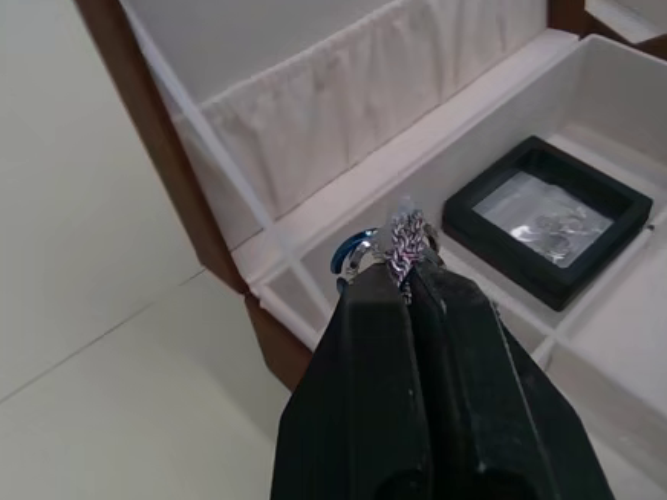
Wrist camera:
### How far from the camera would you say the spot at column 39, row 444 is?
9.9 inches

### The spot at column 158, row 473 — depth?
9.4 inches

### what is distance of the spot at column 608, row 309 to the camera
9.8 inches

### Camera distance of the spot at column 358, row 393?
2.6 inches

